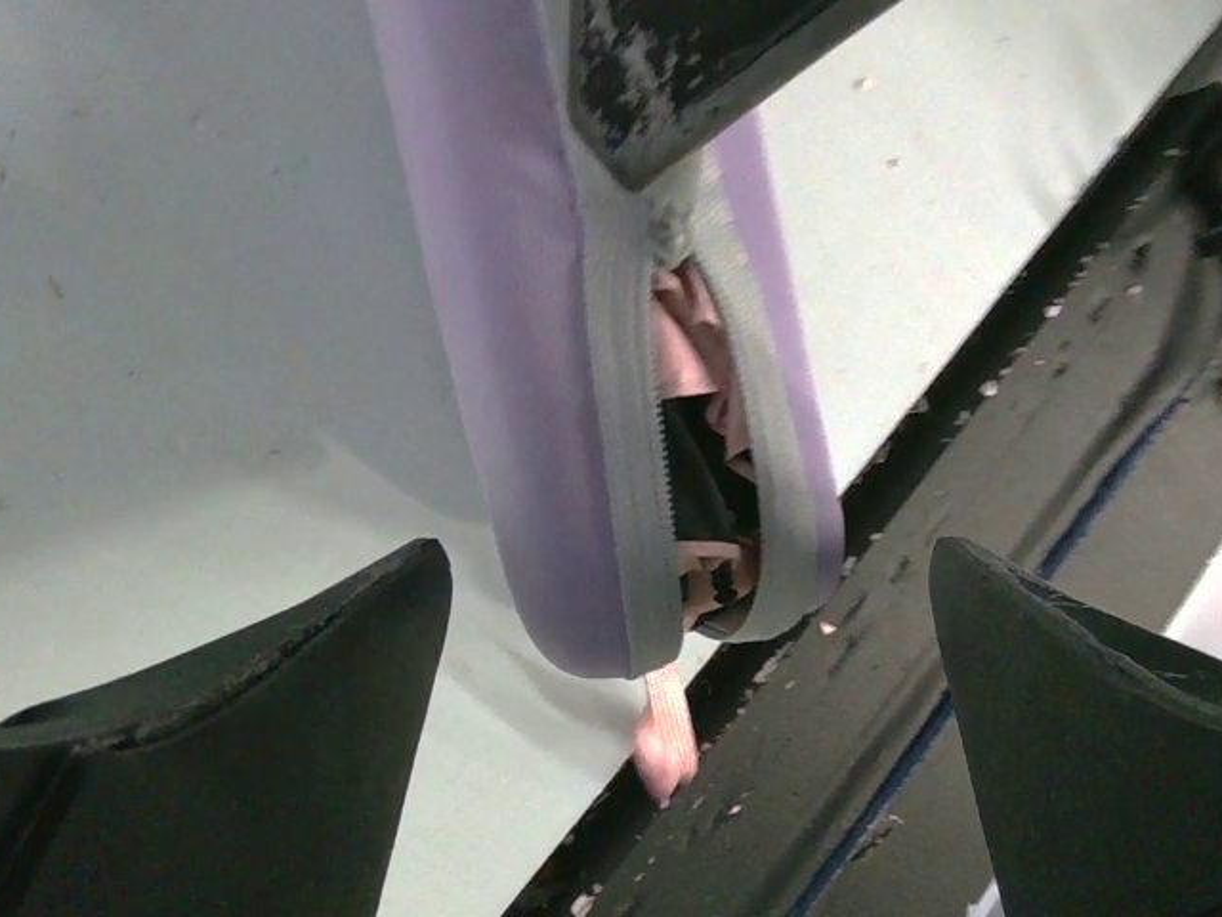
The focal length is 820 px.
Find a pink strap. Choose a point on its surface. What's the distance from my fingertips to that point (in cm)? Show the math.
Where the fingertips would meet: at (690, 565), depth ≈ 14.9 cm
Pink strap: at (663, 734), depth ≈ 21.0 cm
Forward = object depth - fingertip depth = 21.0 - 14.9 = 6.1 cm
Right of the fingertips ≈ -0.7 cm
Down from the fingertips ≈ 5.1 cm
Distance = sqrt(forward^2 + right^2 + down^2) = sqrt(6.1^2 + (-0.7)^2 + 5.1^2) = 8.0 cm
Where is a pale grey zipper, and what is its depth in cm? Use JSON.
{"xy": [619, 383], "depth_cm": 11.2}
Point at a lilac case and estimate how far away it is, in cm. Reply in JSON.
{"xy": [497, 287], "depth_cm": 11.3}
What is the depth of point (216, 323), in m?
0.160
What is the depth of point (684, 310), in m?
0.116
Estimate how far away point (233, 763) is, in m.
0.081
